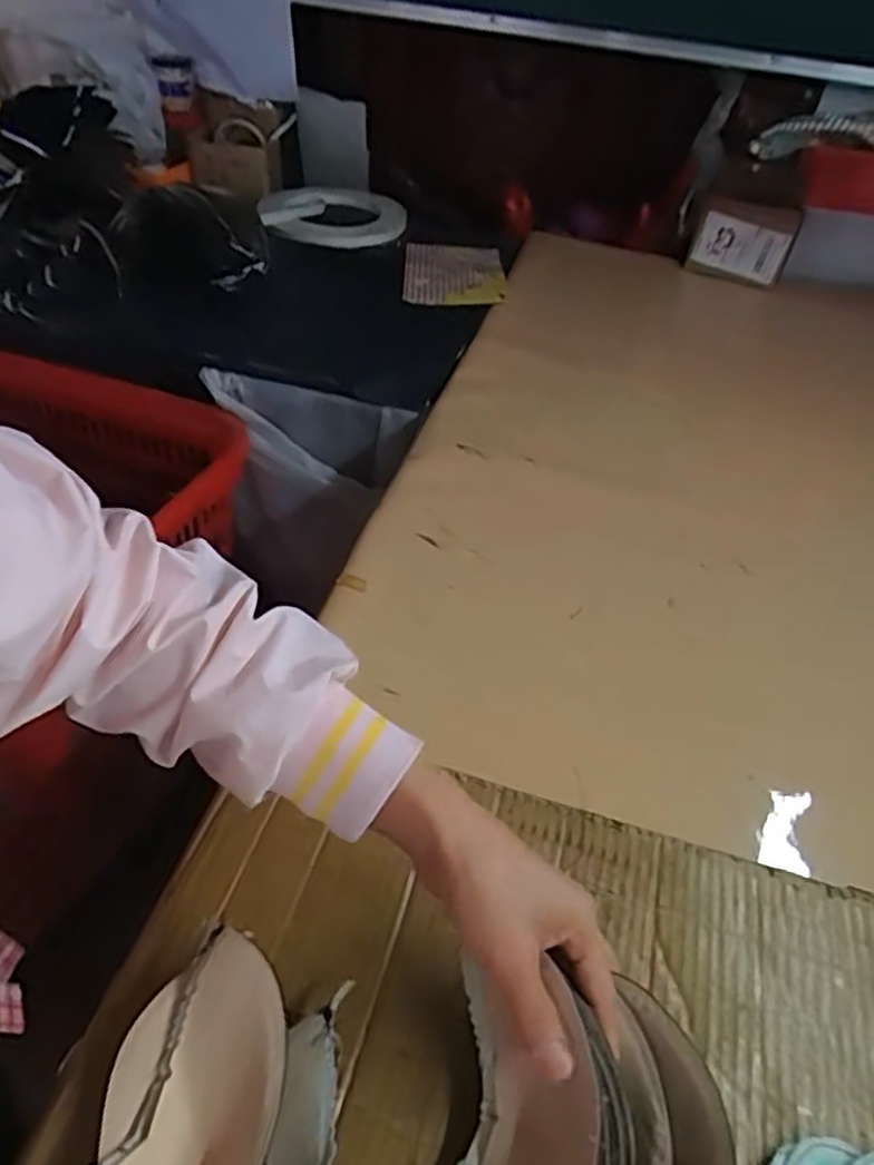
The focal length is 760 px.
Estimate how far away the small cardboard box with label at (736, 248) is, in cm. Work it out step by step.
Endpoints: (695, 228), (789, 252)
Real size ≈ 15.3 cm
Apparent size = √((789 - 695)² + (252 - 228)²) = 97 px
Depth = focal length × real size / apparent size = 760 × 15.3 / 97 = 119.9 cm
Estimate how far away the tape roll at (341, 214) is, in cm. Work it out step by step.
Endpoints: (258, 211), (407, 225)
Real size ≈ 26.1 cm
Apparent size = √((407 - 258)² + (225 - 211)²) = 150 px
Depth = focal length × real size / apparent size = 760 × 26.1 / 150 = 132.2 cm
